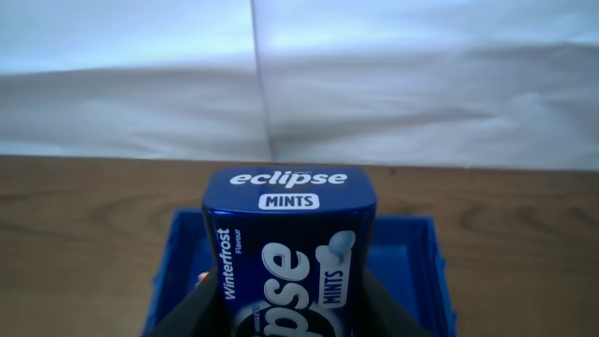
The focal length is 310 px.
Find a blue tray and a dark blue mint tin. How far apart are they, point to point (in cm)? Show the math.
Blue tray: at (426, 271), depth ≈ 34.3 cm
Dark blue mint tin: at (291, 244), depth ≈ 6.3 cm
Offset across the image ≈ 17.5 cm
Depth offset = 34.3 - 6.3 = 28.0 cm
Total distance = √(offset across the image² + depth offset²) = √(17.5² + 28.0²) = 33.0 cm
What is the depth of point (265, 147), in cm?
43.1
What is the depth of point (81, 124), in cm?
41.7
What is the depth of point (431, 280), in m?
0.328
